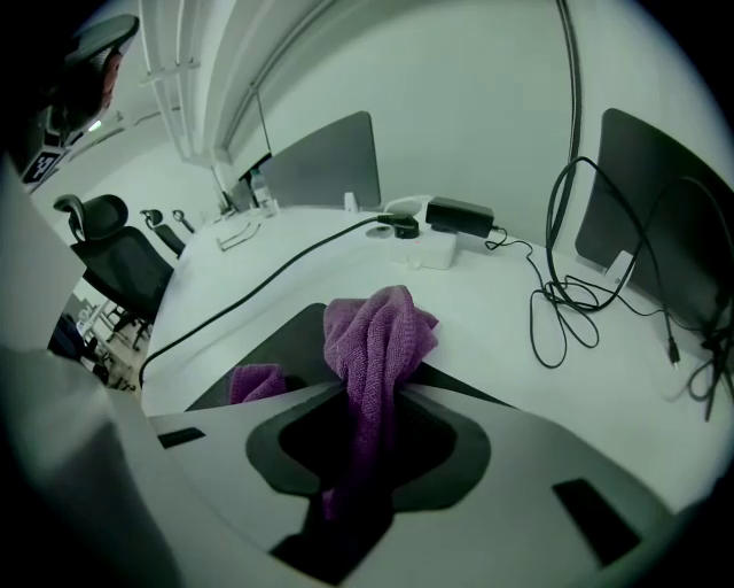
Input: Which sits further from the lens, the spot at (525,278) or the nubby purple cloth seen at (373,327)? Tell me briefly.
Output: the spot at (525,278)
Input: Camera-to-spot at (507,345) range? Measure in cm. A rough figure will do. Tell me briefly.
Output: About 12 cm.
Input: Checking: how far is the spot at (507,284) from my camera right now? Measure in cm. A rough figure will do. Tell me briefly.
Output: 18 cm or so.
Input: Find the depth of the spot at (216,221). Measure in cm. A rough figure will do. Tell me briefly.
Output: Around 138 cm.
